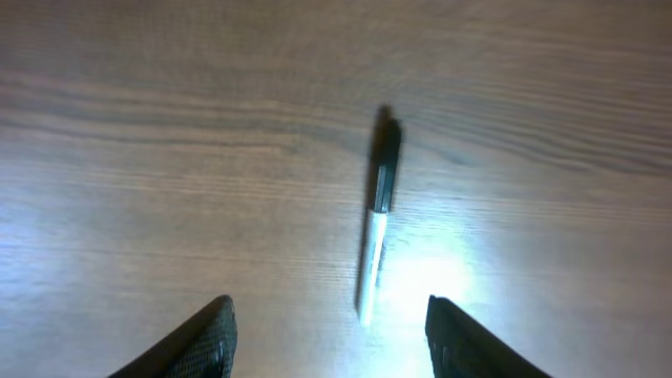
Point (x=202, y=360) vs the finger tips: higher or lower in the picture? lower
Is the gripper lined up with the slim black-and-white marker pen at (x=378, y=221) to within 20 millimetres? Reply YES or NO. NO
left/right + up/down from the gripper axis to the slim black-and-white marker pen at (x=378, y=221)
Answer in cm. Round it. 3 right; 3 down
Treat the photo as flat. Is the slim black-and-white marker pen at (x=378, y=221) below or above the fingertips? above
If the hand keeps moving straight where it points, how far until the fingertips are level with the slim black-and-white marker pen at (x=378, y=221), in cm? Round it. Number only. 10
